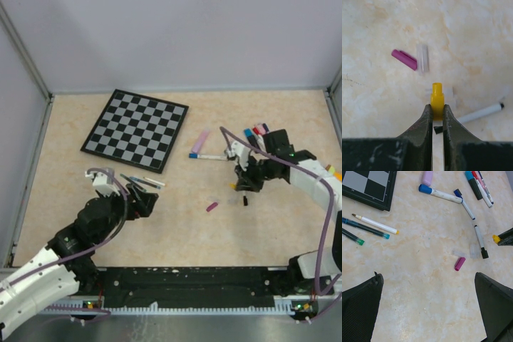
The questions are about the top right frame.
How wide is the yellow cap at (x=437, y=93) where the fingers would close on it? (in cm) 1.2 cm
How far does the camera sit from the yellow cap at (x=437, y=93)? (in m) 0.139 m
